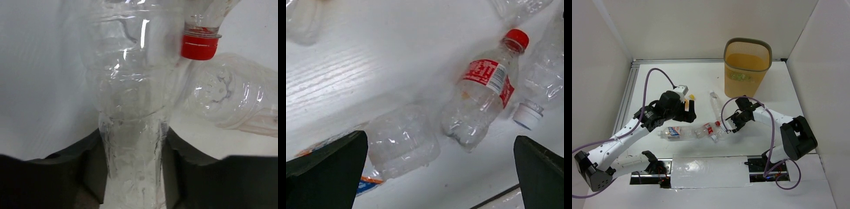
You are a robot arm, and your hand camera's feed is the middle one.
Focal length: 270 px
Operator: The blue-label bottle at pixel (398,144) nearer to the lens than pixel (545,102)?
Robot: Yes.
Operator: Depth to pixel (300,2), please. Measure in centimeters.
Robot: Approximately 30.5cm.
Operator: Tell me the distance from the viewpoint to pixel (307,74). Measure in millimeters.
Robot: Approximately 313mm.
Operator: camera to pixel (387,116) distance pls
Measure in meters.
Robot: Approximately 0.316m.
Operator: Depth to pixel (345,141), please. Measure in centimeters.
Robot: Approximately 12.7cm.
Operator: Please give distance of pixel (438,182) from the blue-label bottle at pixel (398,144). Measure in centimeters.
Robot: Approximately 10.5cm.
